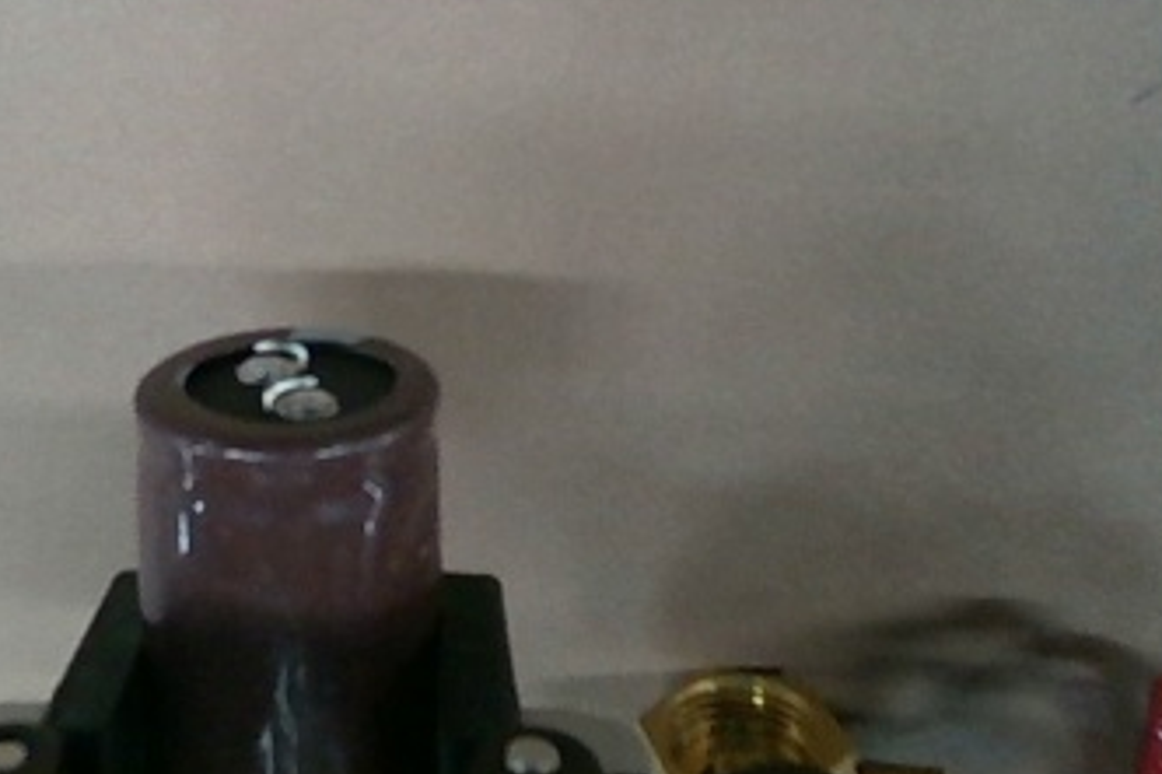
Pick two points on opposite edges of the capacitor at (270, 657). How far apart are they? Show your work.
True size ≈ 2.7 cm
Opposite edges: (157, 660), (426, 655)
Apparent size = √((426 − 157)² + (660 − 655)²) = 269 px
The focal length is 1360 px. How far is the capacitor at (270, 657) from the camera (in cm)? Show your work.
Depth = focal length × true size ÷ apparent size = 1360 × 2.7 ÷ 269 = 13.7 cm
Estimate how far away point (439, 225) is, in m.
0.168
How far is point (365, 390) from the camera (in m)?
0.137
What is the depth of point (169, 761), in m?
0.138
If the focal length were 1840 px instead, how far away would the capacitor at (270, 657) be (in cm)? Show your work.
Depth = focal length × true size ÷ apparent size = 1840 × 2.7 ÷ 269 = 18.5 cm
